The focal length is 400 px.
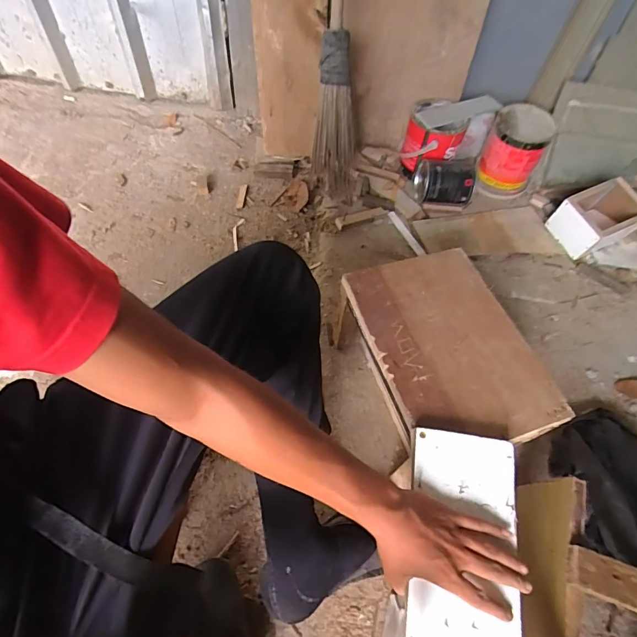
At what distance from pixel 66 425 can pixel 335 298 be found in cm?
58.8

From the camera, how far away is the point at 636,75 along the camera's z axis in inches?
40.47

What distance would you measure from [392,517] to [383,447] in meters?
0.315

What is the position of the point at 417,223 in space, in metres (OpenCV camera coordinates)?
(0.252, -0.240, 1.009)

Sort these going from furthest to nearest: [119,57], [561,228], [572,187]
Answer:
[119,57] > [572,187] > [561,228]

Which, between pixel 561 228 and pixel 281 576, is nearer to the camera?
pixel 281 576

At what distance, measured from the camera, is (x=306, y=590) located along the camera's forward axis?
0.527 metres

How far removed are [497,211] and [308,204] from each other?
19.82 inches

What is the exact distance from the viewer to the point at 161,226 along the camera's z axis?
3.385 feet

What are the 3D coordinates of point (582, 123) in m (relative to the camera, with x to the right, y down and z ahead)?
(0.713, -0.526, 1.071)

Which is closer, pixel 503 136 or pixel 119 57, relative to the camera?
pixel 503 136

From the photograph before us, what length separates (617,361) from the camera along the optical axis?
0.840 metres

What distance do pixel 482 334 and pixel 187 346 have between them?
1.476 ft

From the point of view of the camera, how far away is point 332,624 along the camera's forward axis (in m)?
0.575

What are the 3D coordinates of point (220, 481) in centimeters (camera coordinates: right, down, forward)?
(-17.4, 28.9, 70.2)

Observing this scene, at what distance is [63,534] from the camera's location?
1.130 ft

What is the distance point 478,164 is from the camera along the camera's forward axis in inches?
43.67

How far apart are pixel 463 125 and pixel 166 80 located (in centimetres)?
92.6

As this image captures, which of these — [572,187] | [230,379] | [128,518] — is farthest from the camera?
[572,187]

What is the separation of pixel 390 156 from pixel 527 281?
52.0cm

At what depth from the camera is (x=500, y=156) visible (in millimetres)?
1037

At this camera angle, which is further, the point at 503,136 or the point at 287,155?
the point at 287,155

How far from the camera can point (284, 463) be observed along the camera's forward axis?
14.31 inches
